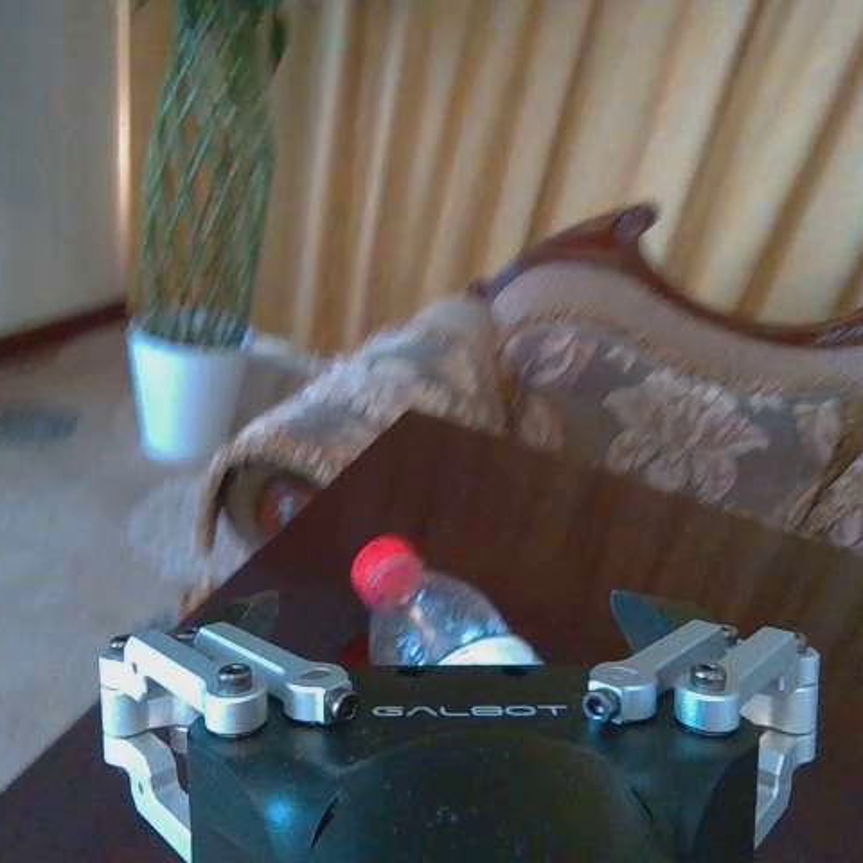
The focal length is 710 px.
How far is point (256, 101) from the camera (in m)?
1.67
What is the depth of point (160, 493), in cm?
183.6
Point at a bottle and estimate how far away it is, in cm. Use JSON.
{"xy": [434, 619], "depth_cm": 29.8}
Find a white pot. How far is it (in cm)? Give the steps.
Location: (186, 385)
Edge pixels: (135, 393), (237, 400)
Size in pixels = √((237 − 135)² + (400 − 393)²) = 102 px
True size ≈ 27.3 cm
Distance from the camera = focal length × true size / size in pixels = 710 × 27.3 / 102 = 190.0 cm
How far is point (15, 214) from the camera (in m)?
2.17
